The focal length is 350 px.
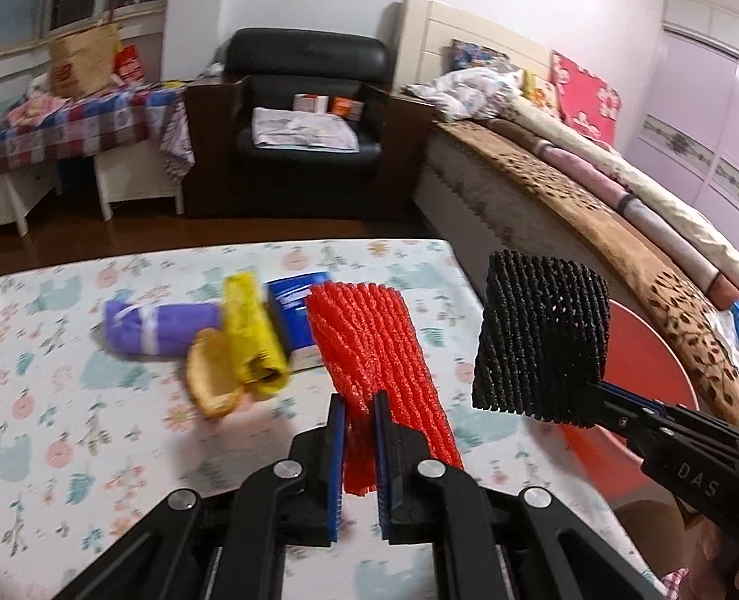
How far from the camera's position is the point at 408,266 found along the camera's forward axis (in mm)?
353

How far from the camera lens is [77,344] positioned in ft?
0.658

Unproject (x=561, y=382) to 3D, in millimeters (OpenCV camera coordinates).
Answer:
(105, 43, 163)

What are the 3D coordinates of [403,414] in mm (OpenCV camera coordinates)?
(13, 43, 125)

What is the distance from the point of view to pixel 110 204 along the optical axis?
1187 millimetres

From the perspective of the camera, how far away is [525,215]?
0.817 m

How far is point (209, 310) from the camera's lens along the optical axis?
217 mm

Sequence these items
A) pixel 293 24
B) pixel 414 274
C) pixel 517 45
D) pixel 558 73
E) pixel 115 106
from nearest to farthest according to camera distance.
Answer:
1. pixel 414 274
2. pixel 115 106
3. pixel 293 24
4. pixel 517 45
5. pixel 558 73

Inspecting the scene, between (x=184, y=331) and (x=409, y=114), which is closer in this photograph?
(x=184, y=331)

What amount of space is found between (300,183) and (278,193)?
0.307ft

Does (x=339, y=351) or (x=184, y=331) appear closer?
(x=339, y=351)

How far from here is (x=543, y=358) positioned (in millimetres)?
170

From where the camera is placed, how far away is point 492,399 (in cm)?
17.4

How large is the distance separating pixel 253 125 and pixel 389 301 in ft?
3.934

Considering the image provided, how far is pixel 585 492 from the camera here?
0.606ft

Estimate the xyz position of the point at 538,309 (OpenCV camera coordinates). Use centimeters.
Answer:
(9.6, 0.4, 17.9)

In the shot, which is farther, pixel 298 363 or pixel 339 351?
pixel 298 363

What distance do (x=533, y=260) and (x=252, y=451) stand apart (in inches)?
7.98

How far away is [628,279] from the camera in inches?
20.76

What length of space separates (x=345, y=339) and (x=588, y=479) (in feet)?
0.711

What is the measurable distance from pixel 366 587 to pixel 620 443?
0.196m

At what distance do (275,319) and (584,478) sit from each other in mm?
261

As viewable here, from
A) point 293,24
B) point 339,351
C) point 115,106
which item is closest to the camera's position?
point 339,351
